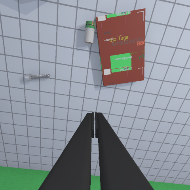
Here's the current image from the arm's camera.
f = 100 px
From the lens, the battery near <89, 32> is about 0.278 metres away.
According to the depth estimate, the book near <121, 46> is 0.296 metres from the camera.
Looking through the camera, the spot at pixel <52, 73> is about 0.339 metres away.
